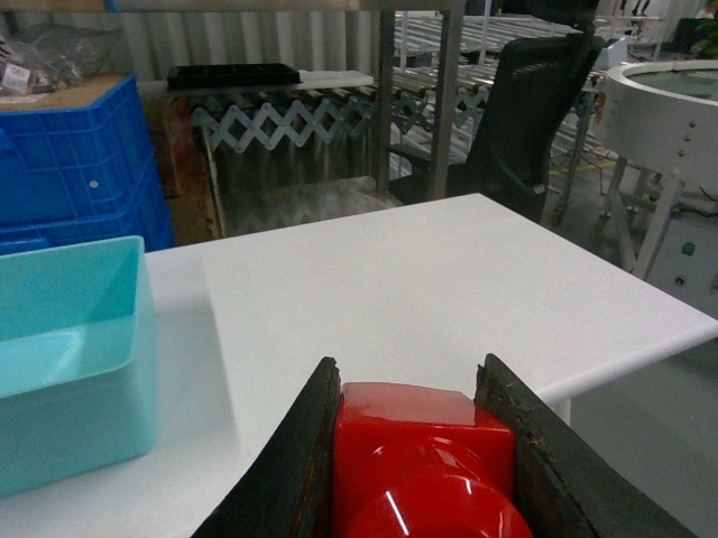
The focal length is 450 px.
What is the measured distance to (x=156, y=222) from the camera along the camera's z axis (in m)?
0.929

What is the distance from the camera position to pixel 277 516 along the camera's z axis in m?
0.061

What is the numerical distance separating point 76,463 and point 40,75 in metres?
0.740

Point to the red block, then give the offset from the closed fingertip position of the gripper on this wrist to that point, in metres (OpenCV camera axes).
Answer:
(421, 460), offset (0.000, 0.006, -0.030)

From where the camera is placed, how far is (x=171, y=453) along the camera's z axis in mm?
381

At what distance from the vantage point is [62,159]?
63.2 centimetres

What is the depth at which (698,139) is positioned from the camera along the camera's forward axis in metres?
1.350

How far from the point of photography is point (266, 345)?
1.655 ft

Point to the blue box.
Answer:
[101,370]

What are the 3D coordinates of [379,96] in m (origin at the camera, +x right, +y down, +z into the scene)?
(0.048, -0.607, 1.488)

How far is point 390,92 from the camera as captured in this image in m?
1.479

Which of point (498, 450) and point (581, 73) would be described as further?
point (581, 73)

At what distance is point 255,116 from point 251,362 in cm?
132.4

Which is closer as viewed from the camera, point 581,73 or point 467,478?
point 467,478

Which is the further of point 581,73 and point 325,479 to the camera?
point 581,73

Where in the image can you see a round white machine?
(673,112)

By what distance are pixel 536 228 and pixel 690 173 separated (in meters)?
0.957

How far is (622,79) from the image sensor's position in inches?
66.95

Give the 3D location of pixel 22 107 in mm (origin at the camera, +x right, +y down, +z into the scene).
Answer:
(-529, -268, 696)

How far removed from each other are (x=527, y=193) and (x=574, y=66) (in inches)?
14.98
